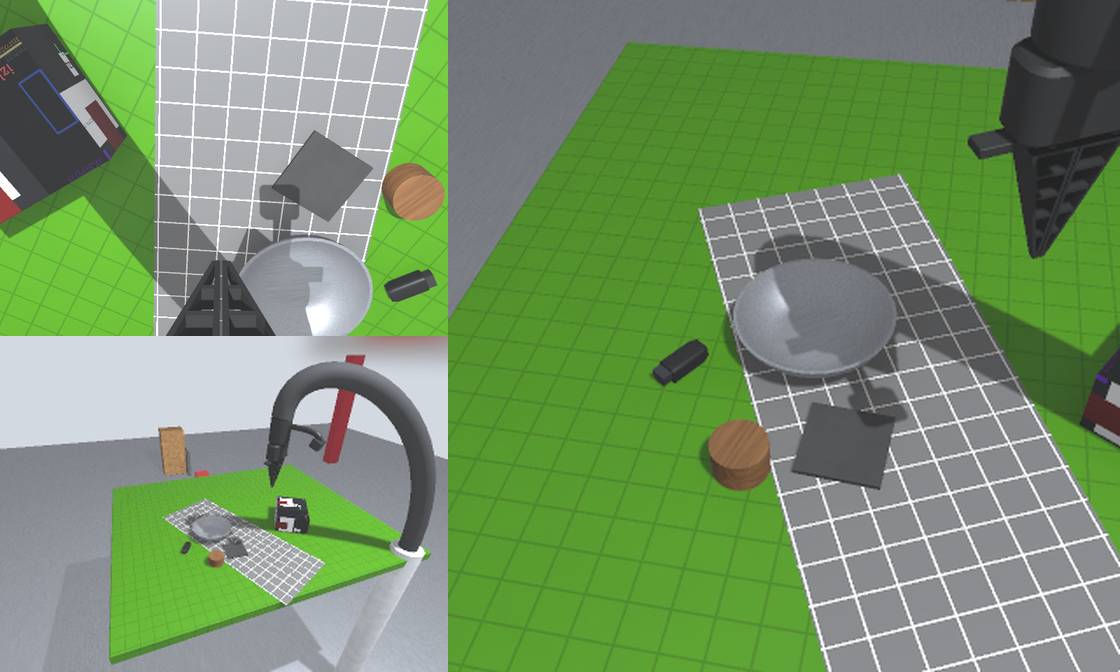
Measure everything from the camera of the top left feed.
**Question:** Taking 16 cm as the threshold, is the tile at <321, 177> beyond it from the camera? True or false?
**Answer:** True

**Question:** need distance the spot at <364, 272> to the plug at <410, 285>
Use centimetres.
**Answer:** They're about 6.3 cm apart.

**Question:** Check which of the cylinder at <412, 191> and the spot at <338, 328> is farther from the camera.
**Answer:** The spot at <338, 328> is farther.

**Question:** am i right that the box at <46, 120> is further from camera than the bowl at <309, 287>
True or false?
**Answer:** False

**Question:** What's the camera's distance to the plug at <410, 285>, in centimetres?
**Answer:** Estimated at 40.5 cm.

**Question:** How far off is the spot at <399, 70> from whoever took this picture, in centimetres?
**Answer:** 33.9 cm.

